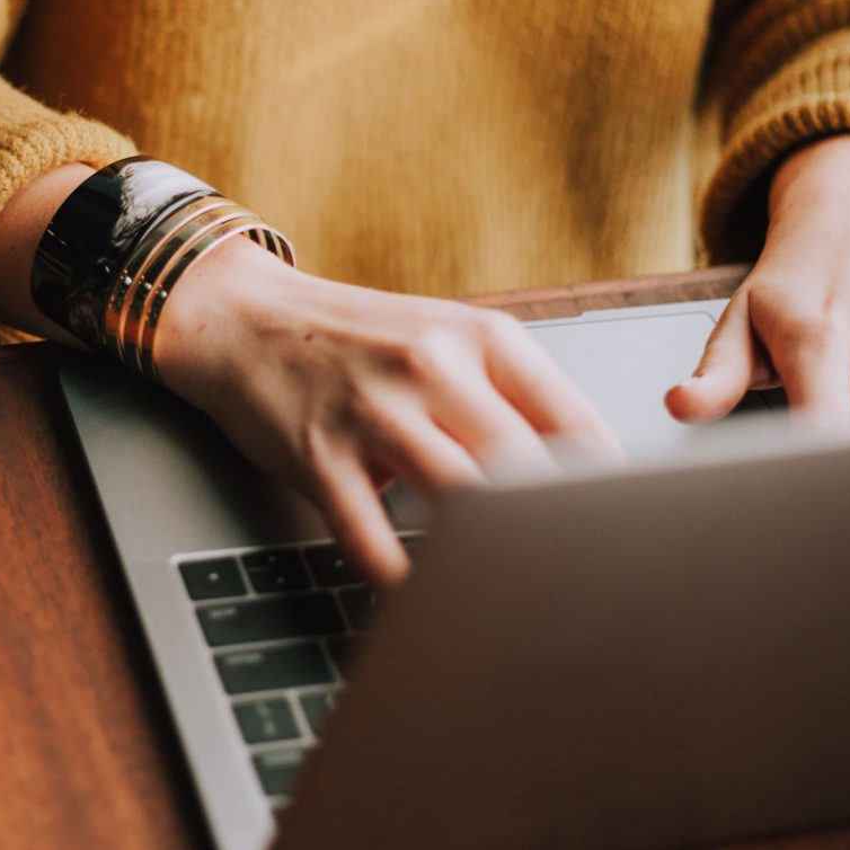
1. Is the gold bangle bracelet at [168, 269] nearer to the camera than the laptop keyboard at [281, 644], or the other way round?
The laptop keyboard
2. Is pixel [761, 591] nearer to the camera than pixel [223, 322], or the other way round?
Pixel [761, 591]
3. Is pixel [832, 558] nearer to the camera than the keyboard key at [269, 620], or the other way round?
Pixel [832, 558]
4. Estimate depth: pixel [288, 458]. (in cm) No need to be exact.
63 centimeters
